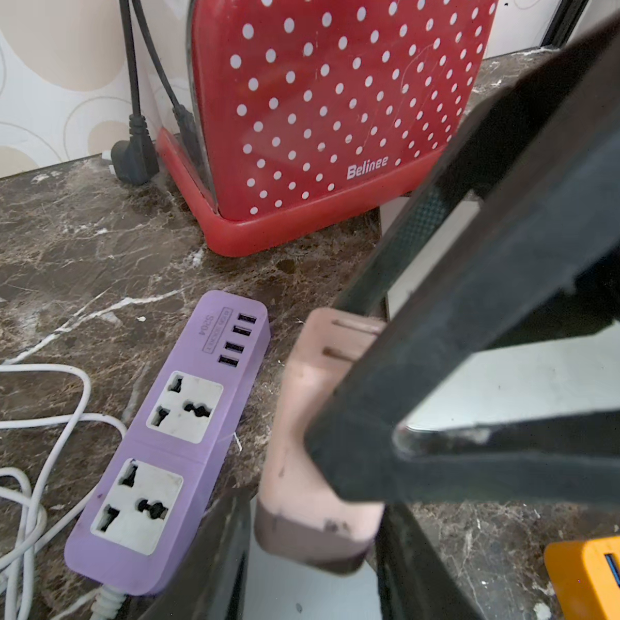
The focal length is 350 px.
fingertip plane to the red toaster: 201mm
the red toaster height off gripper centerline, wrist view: 107mm up
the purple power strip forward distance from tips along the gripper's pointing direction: 76mm
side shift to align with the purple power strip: 73mm to the left
